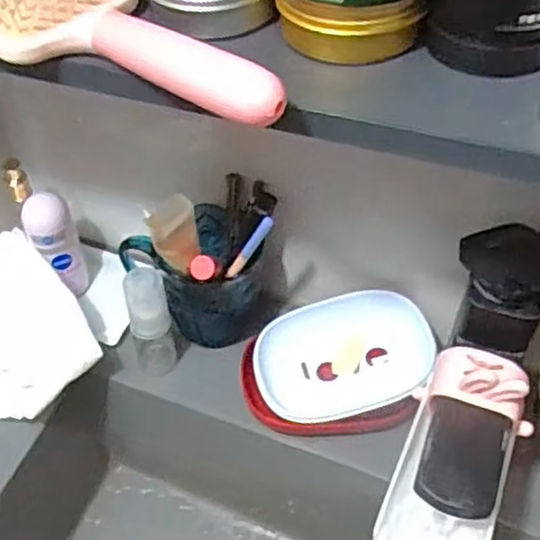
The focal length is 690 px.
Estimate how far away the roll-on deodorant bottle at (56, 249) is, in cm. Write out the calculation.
Opposite edges: (36, 192), (78, 297)
True size ≈ 9.4 cm
Size in pixels = √((78 − 36)² + (297 − 192)²) = 113 px
Distance from the camera = focal length × true size / size in pixels = 690 × 9.4 / 113 = 57.4 cm
